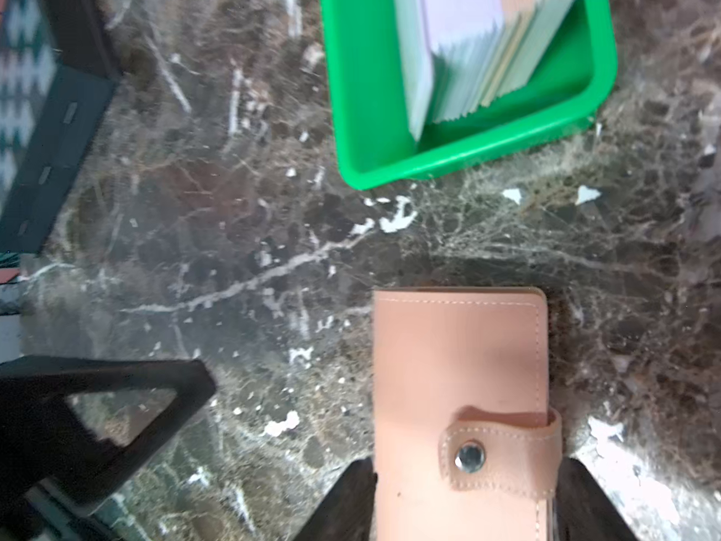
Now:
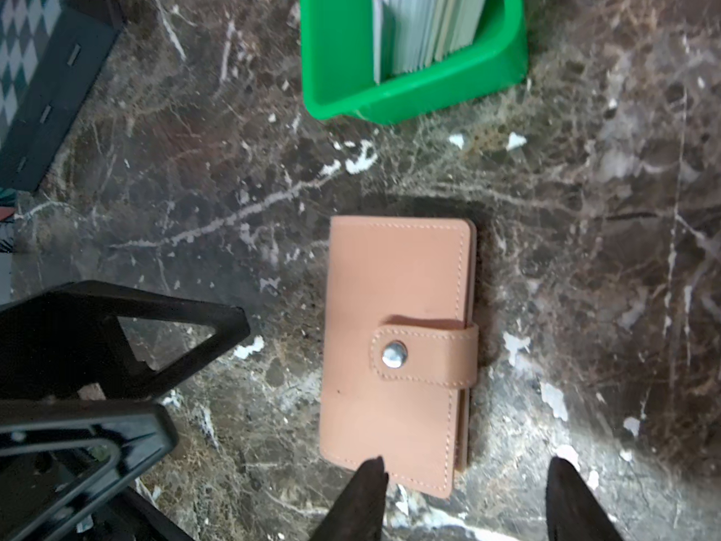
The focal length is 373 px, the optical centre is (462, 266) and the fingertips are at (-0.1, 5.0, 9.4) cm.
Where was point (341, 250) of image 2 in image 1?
[390, 329]
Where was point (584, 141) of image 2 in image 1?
[675, 194]
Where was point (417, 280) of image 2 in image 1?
[487, 366]
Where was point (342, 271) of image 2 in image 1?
[394, 353]
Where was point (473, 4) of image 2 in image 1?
[536, 45]
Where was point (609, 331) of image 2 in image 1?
out of view
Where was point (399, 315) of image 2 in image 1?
[468, 406]
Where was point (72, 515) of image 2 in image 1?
out of view
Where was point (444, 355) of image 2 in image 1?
[528, 460]
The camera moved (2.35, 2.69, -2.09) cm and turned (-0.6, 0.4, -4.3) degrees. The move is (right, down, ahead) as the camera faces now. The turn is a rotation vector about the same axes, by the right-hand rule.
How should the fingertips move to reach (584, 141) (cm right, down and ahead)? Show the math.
In image 1: (675, 194)
Lens distortion: small
With the camera's turn undone = (675, 194) rotated by (0.6, -0.4, 4.3) degrees = (677, 206)
Shift in x = 677 − 584 = 93 px
Pixels from centre = 677 − 462 = 215 px
Depth = (focal length × move right − pixels from centre × move ahead) / shift = (373 × 2.35 − 215 × (-2.09)) / 93 = (876.55 − (-449.35)) / 93 = 1325.9 / 93 = 14.3 cm
Right of the camera ≈ 4.7 cm
Down from the camera ≈ -4.5 cm
From the fingertips = (right, down, depth) − fingertips = (4.7, -4.5, 14.3) − (-0.1, 5.0, 9.4) = (4.8, -9.5, 4.9) cm
Would closing now pinch that exact spot? no
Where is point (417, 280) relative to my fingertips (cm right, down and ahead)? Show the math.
In image 1: (487, 366)
Lens distortion: small
With the camera's turn undone = (487, 366) rotated by (0.6, -0.4, 4.3) degrees = (477, 363)
Shift in y = 363 − 280 = 83 px
Pixels from centre = 363 − 266 = 97 px
Depth = (focal length × move down − pixels from centre × move ahead) / shift = (373 × 2.69 − 97 × (-2.09)) / 83 = (1003.37 − (-202.73)) / 83 = 1206.1 / 83 = 14.5 cm
Right of the camera = (x − centre x) × depth / focal length = (417 − 462) × 14.5 / 373 = -1.7 cm
Down from the camera = (y − centre y) × depth / focal length = (280 − 266) × 14.5 / 373 = 0.5 cm
From the fingertips = (right, down, depth) − fingertips = (-1.7, 0.5, 14.5) − (-0.1, 5.0, 9.4) = (-1.6, -4.5, 5.1) cm
Would closing now pinch that exact spot? no
